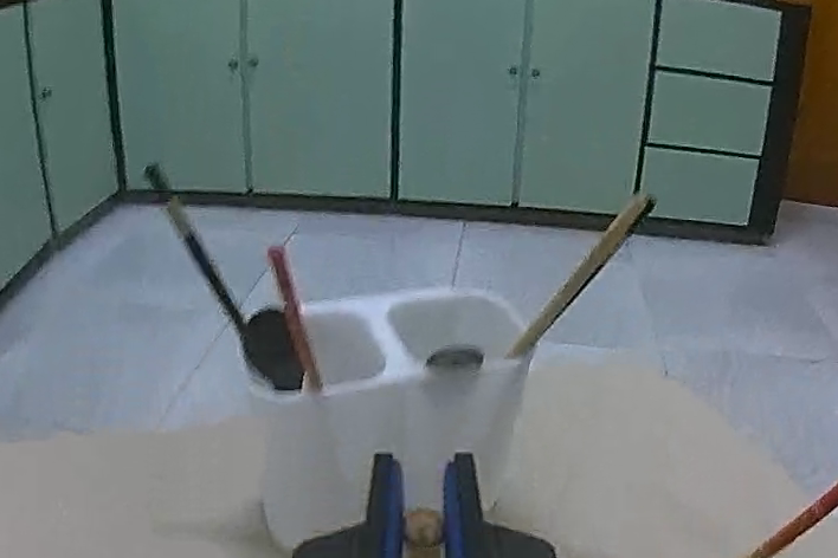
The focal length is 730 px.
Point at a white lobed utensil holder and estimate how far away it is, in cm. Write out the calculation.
Position in the image: (380, 400)
Endpoints: (266, 430), (521, 397)
Apparent size = sqrt((521 - 266)**2 + (430 - 397)**2) = 257 px
True size ~ 13.3 cm
Depth = focal length * true size / apparent size = 730 * 13.3 / 257 = 37.8 cm
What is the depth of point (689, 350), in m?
1.574
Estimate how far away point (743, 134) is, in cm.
197.2
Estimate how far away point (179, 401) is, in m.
1.360
